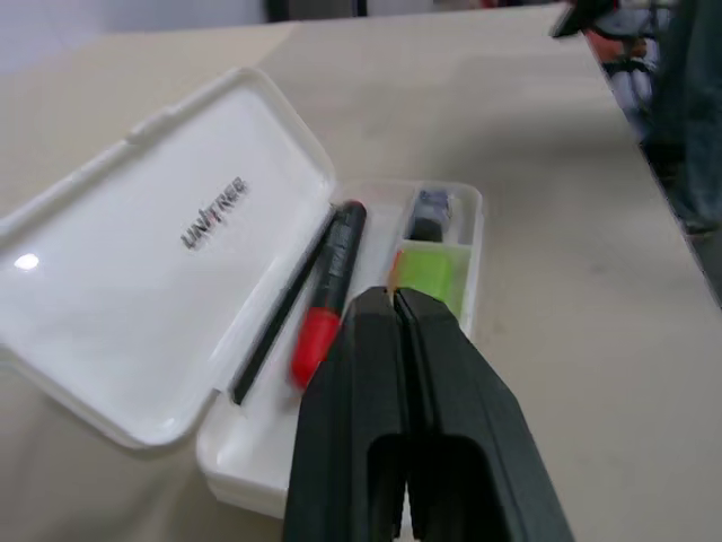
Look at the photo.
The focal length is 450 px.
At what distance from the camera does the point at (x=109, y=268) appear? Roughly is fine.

I'd estimate 15 cm.

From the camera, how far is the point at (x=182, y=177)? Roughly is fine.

I'd estimate 19 cm.

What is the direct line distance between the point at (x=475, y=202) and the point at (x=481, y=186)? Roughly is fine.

The distance is about 3 cm.

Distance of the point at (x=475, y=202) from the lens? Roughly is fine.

Roughly 25 cm from the viewpoint.

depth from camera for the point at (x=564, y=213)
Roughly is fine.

That's 25 cm.

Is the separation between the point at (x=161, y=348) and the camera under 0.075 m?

No.

